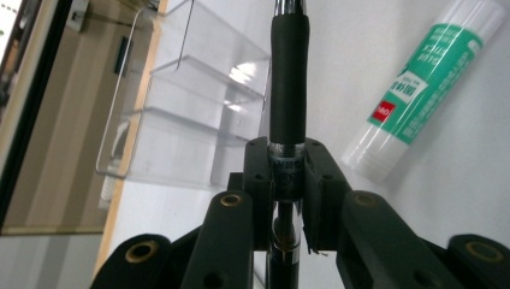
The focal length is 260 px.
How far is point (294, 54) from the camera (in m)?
0.073
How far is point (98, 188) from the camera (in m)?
1.312
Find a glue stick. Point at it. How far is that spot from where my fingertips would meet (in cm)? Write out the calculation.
Where the fingertips would meet: at (277, 162), depth ≈ 11.4 cm
Glue stick: at (469, 21), depth ≈ 11.7 cm
Ahead = object depth − fingertip depth = 11.7 − 11.4 = 0.3 cm
Right of the fingertips ≈ 8.7 cm
Down from the fingertips ≈ -6.3 cm
Distance = √(ahead² + right² + down²) = √(0.3² + 8.7² + (-6.3)²) = 10.7 cm
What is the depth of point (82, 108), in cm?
128.7
